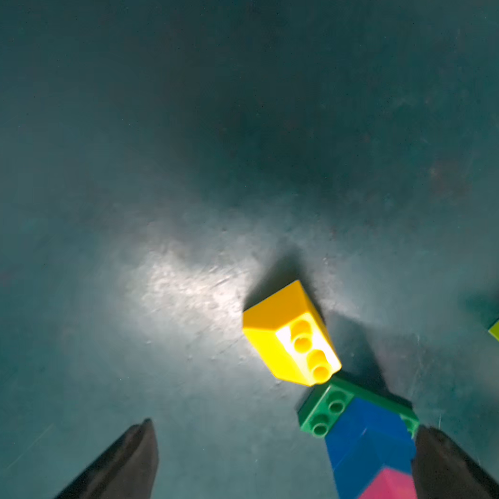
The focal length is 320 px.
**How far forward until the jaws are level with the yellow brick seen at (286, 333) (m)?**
~0.040 metres

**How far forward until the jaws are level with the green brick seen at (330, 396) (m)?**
~0.055 metres

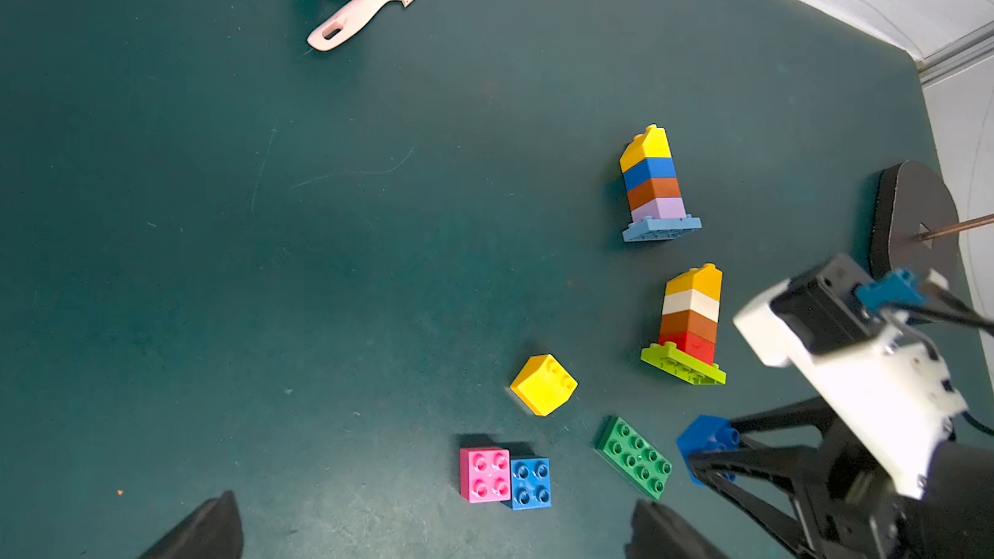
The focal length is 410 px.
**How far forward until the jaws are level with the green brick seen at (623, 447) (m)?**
~0.184 metres

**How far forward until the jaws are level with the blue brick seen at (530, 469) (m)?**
~0.156 metres

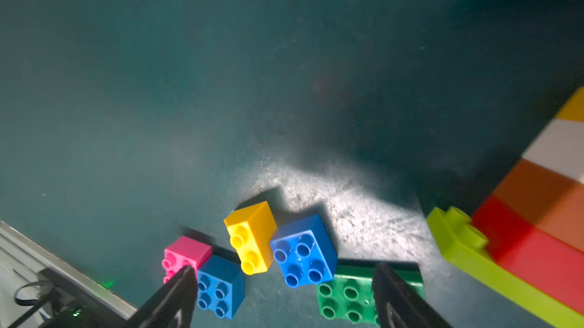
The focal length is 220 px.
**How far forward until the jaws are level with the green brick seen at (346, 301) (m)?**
~0.024 metres

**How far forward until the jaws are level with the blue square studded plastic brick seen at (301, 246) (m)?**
~0.033 metres

